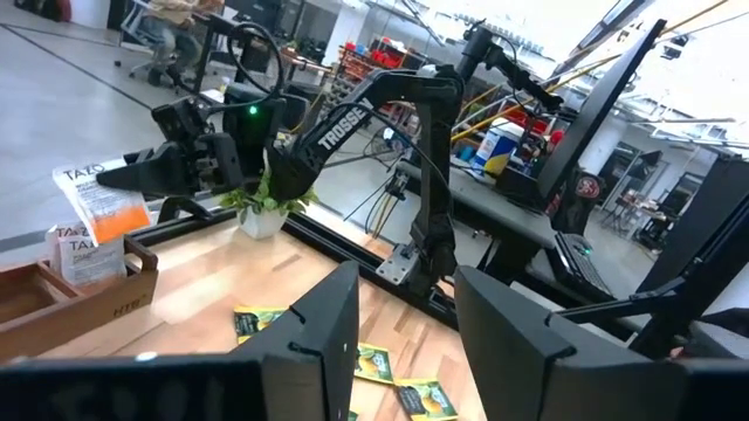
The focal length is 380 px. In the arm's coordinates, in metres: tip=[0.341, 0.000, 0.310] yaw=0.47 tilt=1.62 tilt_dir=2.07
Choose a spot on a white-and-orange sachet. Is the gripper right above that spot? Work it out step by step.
White-and-orange sachet: pixel (105, 205)
Going straight down, the gripper lands: below the image
Gap right in the image: about -0.231 m
Gap up in the image: about 0.259 m
Image right, in the arm's axes = (cos(yaw), sin(yaw)) = (cos(0.47), sin(0.47)) = (0.892, 0.453)
Image up, in the arm's axes = (-sin(yaw), cos(yaw)) = (-0.453, 0.892)
Move = gap right * image right + gap up * image up = -0.231 * (0.892, 0.453) + 0.259 * (-0.453, 0.892) = (-0.323, 0.126) m
New position = tip + move = (0.341, 0.000) + (-0.323, 0.126) = (0.018, 0.126) m
Length of the move = sqrt((-0.323)^2 + 0.126^2) = 0.347 m
Lined up (within 0.02 m)? 0.347 >= 0.02, so no
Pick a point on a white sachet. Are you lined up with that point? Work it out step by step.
White sachet: pixel (76, 253)
Going straight down, the gripper lands: below the image
Gap right in the image: about -0.246 m
Gap up in the image: about 0.261 m
Image right, in the arm's axes = (cos(yaw), sin(yaw)) = (cos(0.47), sin(0.47)) = (0.892, 0.453)
Image up, in the arm's axes = (-sin(yaw), cos(yaw)) = (-0.453, 0.892)
Move = gap right * image right + gap up * image up = -0.246 * (0.892, 0.453) + 0.261 * (-0.453, 0.892) = (-0.338, 0.121) m
New position = tip + move = (0.341, 0.000) + (-0.338, 0.121) = (0.003, 0.121) m
Length of the move = sqrt((-0.338)^2 + 0.121^2) = 0.359 m
Lined up (within 0.02 m)? 0.359 >= 0.02, so no
